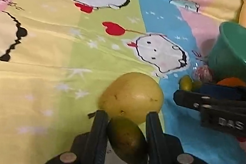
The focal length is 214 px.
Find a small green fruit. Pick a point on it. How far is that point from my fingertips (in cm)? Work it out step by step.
Where the fingertips would meet: pixel (129, 119), depth ≈ 13.1 cm
Small green fruit: pixel (127, 143), depth ≈ 10.7 cm
Ahead = object depth − fingertip depth = 10.7 − 13.1 = -2.4 cm
Right of the fingertips ≈ -0.1 cm
Down from the fingertips ≈ 0.7 cm
Total distance = √(ahead² + right² + down²) = √((-2.4)² + (-0.1)² + 0.7²) = 2.5 cm
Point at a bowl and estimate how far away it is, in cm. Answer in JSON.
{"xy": [240, 59], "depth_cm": 28.4}
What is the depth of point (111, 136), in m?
0.110
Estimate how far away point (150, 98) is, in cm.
20.8
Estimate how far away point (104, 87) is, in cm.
25.6
